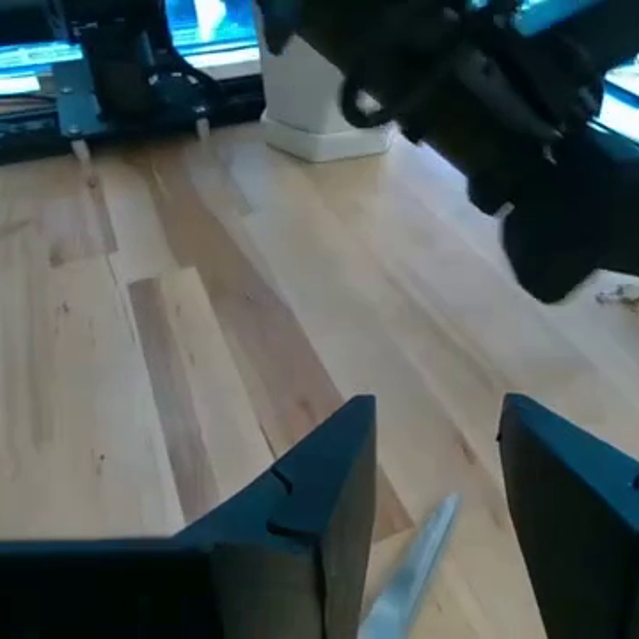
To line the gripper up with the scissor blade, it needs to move 1 cm to the left.
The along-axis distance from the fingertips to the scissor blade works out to 7 cm.
